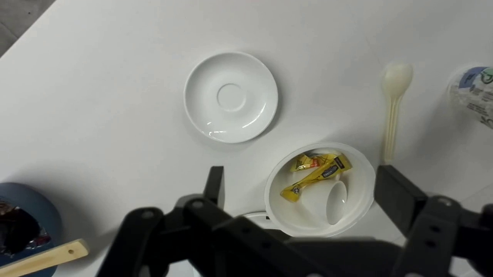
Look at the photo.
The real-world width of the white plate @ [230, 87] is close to 12.1 cm.
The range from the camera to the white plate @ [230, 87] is 36.9 cm.
